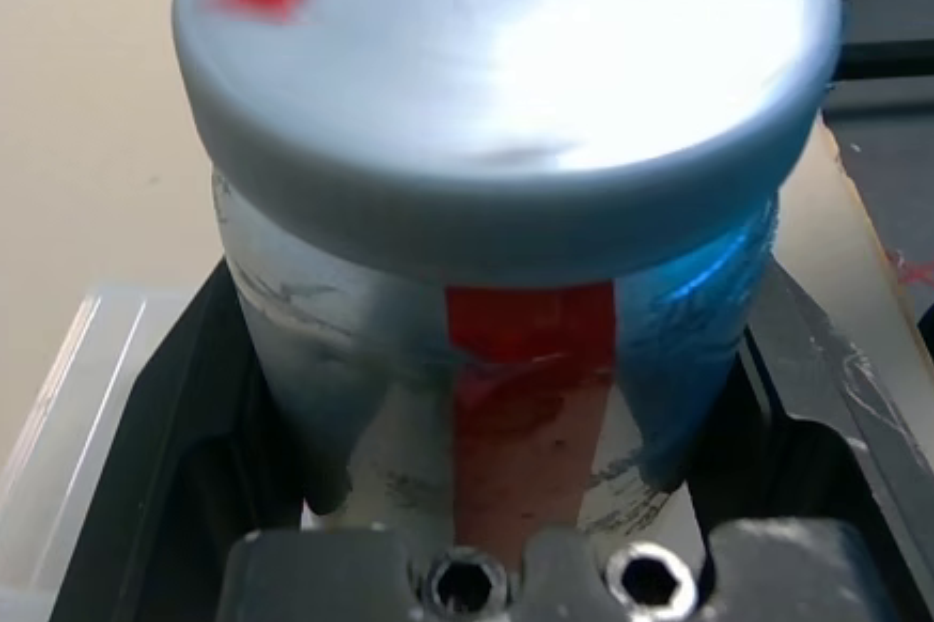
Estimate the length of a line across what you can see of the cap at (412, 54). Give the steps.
Real size: about 5.0 cm
Opposite edges: (180, 54), (834, 54)
Size in the image = 834 - 180 = 654 px
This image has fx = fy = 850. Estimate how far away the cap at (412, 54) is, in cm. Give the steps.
Depth = focal length * real size / size in the image = 850 * 5.0 / 654 = 6.5 cm
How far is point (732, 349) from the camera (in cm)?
8.1
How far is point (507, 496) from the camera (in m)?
0.08
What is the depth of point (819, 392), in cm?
7.9
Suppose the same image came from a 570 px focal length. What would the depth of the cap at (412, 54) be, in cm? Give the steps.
Depth = focal length * real size / size in the image = 570 * 5.0 / 654 = 4.4 cm
